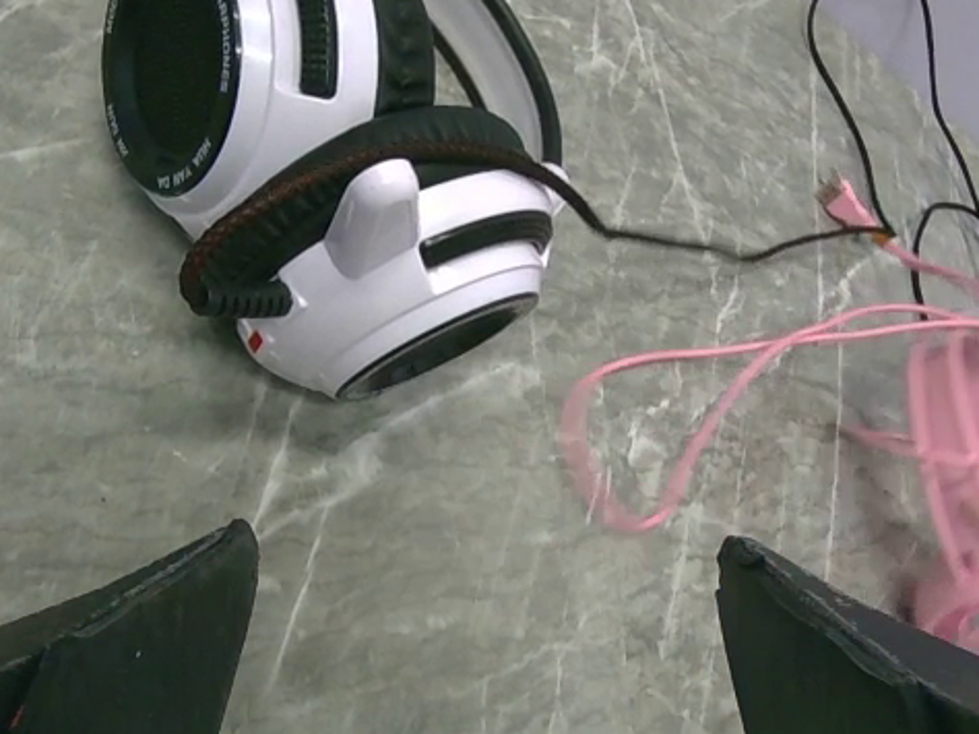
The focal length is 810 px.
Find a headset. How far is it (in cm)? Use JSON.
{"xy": [362, 226], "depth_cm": 17.8}
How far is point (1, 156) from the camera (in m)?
0.229
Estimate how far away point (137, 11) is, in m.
0.213
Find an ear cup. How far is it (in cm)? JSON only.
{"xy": [288, 211], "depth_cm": 17.9}
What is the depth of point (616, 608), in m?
0.324
